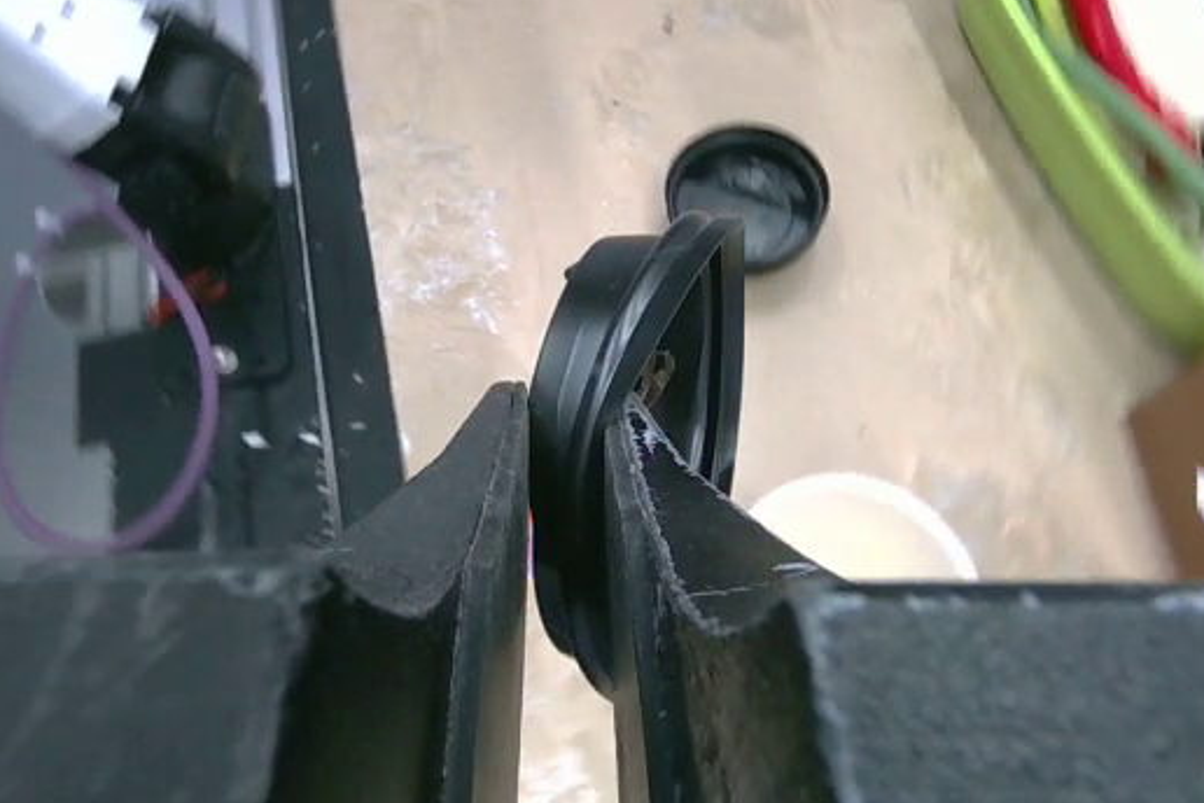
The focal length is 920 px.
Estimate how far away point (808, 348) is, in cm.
51.4
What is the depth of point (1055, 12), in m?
0.560
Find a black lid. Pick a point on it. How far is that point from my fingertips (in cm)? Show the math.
Where the fingertips would meet: pixel (567, 405), depth ≈ 14.9 cm
Black lid: pixel (747, 173), depth ≈ 53.8 cm
Forward = object depth − fingertip depth = 53.8 − 14.9 = 38.9 cm
Right of the fingertips ≈ 10.2 cm
Down from the fingertips ≈ -8.8 cm
Distance = √(forward² + right² + down²) = √(38.9² + 10.2² + (-8.8)²) = 41.2 cm
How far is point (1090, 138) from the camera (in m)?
0.481
